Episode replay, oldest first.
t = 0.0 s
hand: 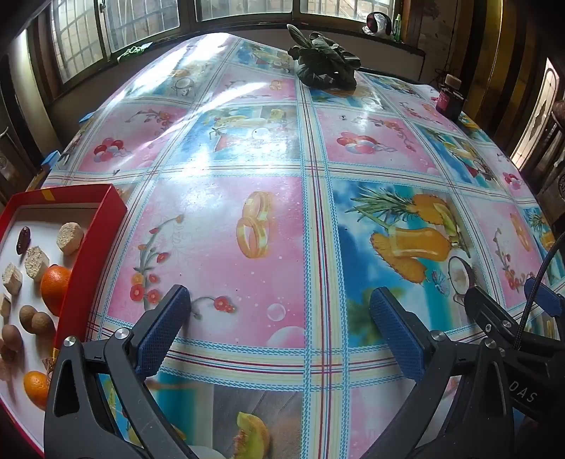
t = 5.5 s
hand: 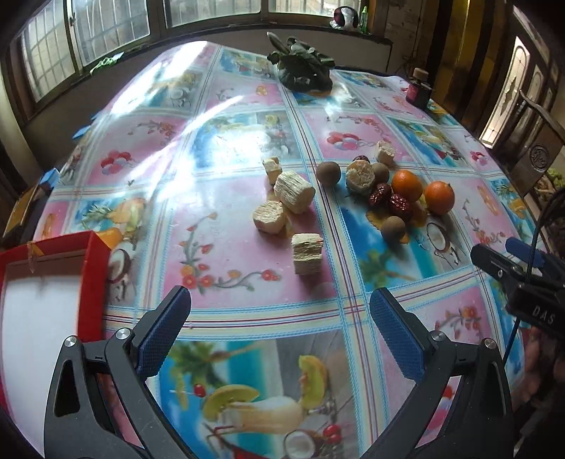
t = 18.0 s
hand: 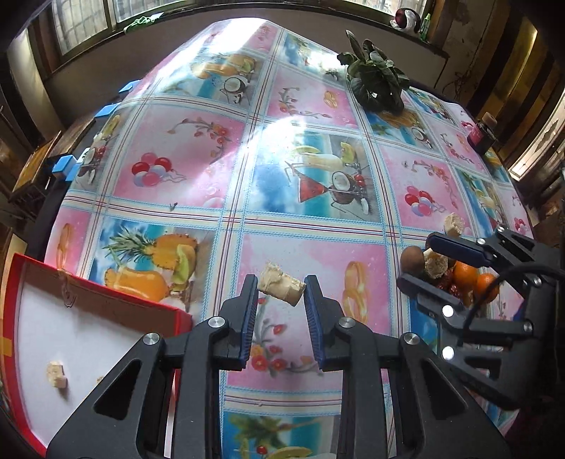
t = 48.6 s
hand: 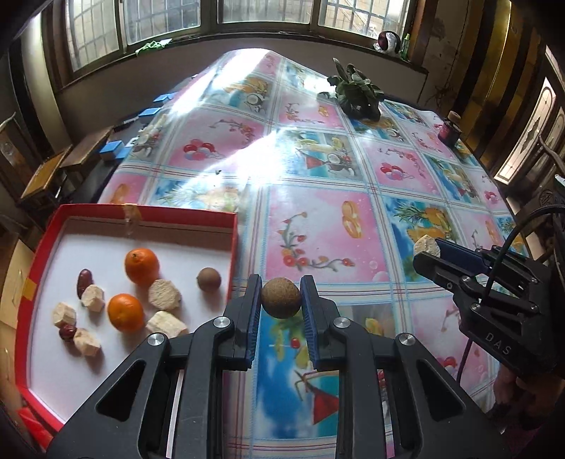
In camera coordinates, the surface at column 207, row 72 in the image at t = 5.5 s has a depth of 324 mm.
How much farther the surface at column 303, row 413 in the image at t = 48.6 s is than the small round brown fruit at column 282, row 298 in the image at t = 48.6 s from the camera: 21 mm.
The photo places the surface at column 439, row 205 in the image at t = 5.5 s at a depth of 172 mm.
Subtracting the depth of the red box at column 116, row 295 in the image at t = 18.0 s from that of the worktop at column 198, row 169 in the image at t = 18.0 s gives 85 mm.
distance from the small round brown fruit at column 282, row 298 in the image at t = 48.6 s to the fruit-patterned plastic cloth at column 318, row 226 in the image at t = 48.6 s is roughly 140 mm
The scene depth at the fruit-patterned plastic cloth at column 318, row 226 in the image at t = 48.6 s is 235 mm.
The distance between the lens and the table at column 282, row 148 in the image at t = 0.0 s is 189 mm.
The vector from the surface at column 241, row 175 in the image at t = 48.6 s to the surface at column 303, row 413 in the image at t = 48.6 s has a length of 272 mm.
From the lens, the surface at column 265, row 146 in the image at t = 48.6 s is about 313 mm away.
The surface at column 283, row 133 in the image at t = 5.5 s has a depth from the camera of 250 mm.
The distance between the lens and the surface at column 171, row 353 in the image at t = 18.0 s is 62 mm.
